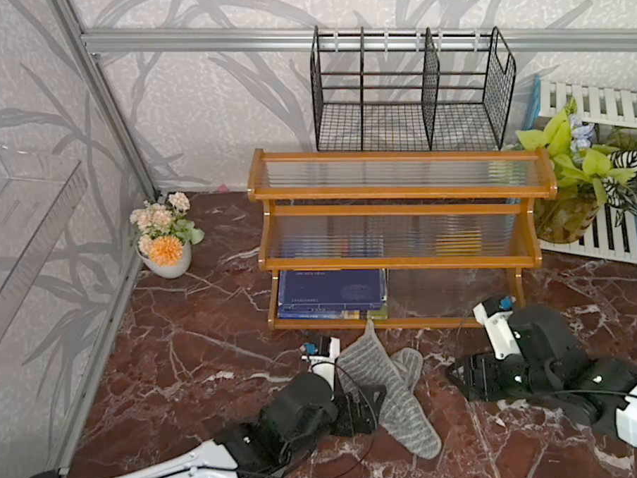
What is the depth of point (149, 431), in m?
0.878
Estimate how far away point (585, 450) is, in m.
0.858
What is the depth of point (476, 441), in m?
0.865
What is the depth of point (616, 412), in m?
0.557
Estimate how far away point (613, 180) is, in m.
0.885
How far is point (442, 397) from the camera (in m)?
0.911
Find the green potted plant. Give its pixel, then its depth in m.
(592, 173), 0.927 m
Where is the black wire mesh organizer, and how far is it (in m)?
(373, 91), 1.073 m
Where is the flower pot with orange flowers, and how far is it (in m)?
(165, 237), 0.993 m
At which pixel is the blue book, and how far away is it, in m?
(361, 295), 0.995 m
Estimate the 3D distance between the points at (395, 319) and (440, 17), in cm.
57.0
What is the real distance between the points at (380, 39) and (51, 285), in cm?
73.3
